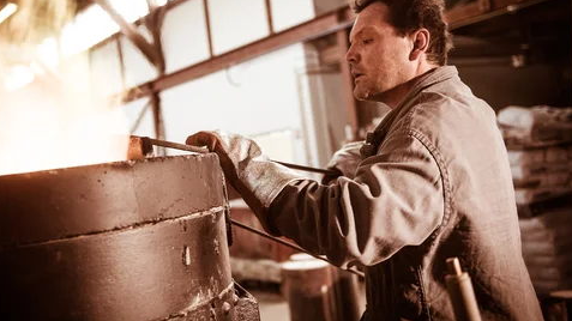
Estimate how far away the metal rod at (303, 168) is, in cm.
253.5
